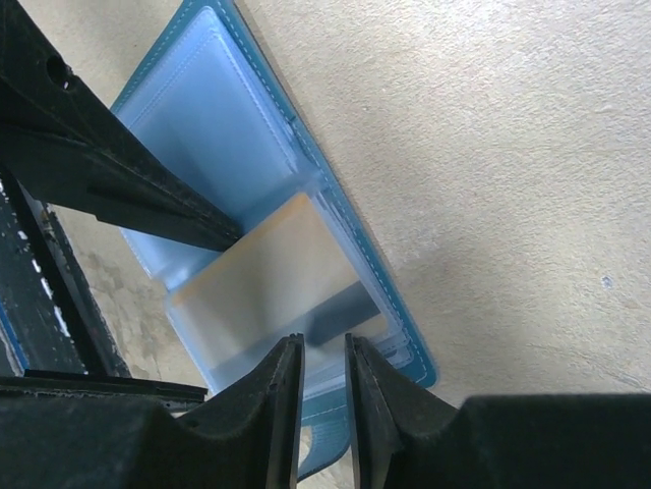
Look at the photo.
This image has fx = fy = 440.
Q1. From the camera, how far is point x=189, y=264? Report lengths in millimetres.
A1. 185

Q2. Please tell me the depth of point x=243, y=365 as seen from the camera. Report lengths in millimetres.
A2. 181

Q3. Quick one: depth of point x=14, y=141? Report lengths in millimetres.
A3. 118

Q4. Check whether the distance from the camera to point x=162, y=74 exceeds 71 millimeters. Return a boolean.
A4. true

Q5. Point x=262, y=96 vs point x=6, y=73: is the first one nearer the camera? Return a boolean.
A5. false

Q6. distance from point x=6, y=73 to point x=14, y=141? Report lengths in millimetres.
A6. 24

